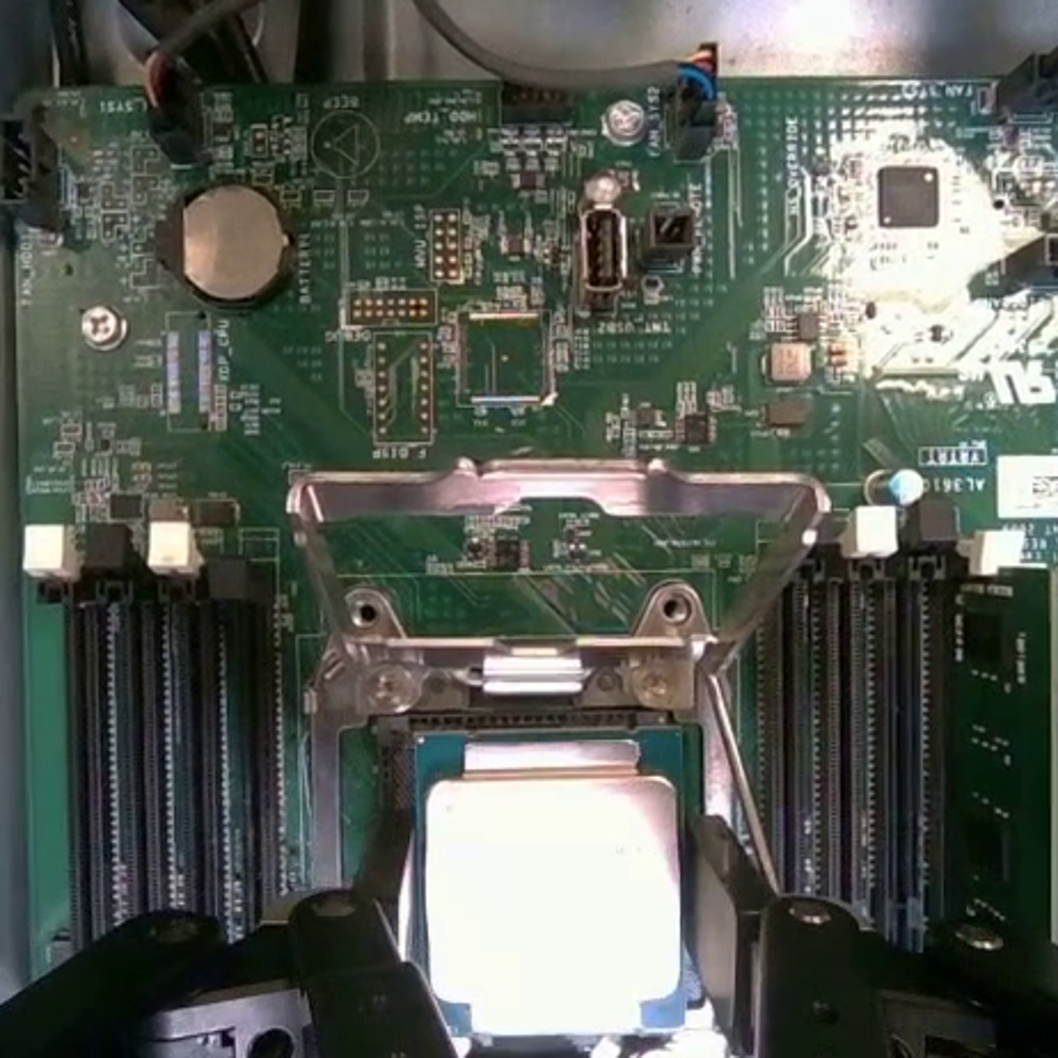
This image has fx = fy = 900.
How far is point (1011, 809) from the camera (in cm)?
14.2
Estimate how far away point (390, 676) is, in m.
0.158
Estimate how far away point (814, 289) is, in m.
0.164
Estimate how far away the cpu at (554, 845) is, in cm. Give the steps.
Real size ≈ 4.4 cm
Endpoints: (554, 733), (554, 1031)
Size in the image = 1031 − 733 = 298 px
Depth = focal length × real size / size in the image = 900 × 4.4 / 298 = 13.3 cm
